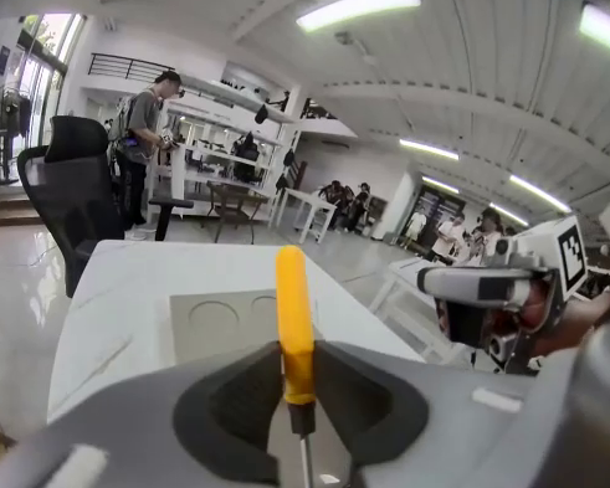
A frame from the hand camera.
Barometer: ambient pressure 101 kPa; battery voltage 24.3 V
Input: Can you tell if pixel (333, 258) is more than 100cm away from the camera?
Output: yes
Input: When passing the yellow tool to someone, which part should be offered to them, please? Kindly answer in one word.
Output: Handle
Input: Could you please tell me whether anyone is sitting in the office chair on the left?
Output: No, it's empty.
Input: Which is farther away in this picture, the screwdriver at (292, 311) or pixel (199, 350)?
Output: pixel (199, 350)
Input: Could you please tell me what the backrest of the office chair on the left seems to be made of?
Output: The backrest seems to be made of mesh fabric.
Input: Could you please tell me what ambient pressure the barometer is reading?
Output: 101 kPa
